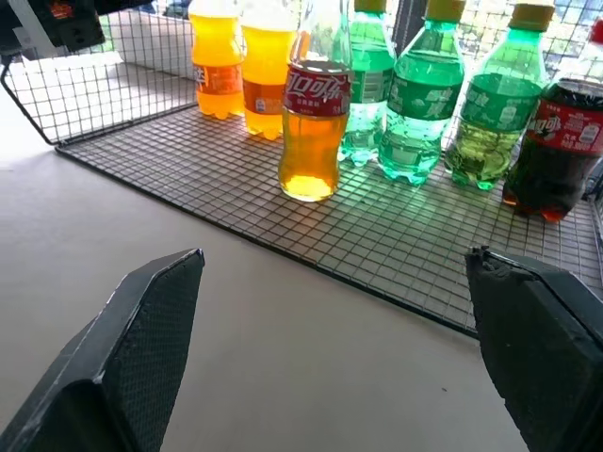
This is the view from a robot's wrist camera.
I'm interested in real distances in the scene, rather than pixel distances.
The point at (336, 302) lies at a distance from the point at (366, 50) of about 0.238 metres.
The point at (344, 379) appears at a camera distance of 0.185 metres.
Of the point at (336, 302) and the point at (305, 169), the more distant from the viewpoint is the point at (305, 169).
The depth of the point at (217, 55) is 0.441 metres.
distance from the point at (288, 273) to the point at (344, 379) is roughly 0.084 metres
